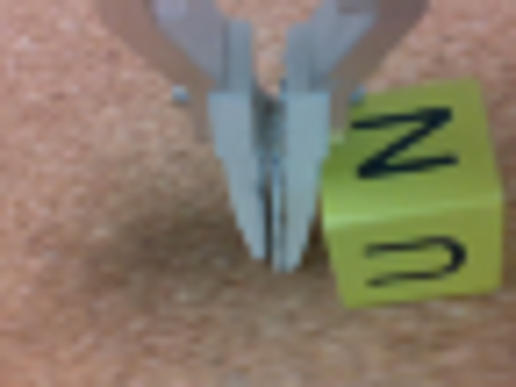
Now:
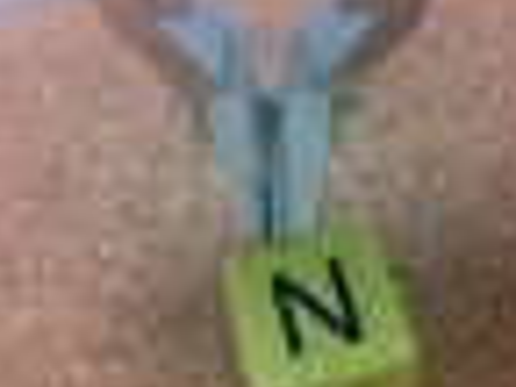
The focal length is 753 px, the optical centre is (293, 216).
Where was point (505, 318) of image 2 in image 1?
out of view
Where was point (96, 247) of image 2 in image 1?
out of view
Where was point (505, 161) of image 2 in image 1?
out of view
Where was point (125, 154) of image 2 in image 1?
out of view
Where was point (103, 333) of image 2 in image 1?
out of view
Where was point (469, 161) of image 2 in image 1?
out of view
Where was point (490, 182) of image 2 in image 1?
out of view
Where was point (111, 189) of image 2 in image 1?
out of view
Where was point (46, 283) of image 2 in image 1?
out of view
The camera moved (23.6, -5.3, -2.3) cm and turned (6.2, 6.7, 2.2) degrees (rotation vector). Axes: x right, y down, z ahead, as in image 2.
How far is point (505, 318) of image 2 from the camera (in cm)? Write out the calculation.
Same point in image 1: out of view, so can't triangulate
Estimated depth ≈ 19.6 cm
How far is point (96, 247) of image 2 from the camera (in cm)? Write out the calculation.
Same point in image 1: out of view, so can't triangulate
Estimated depth ≈ 23.3 cm
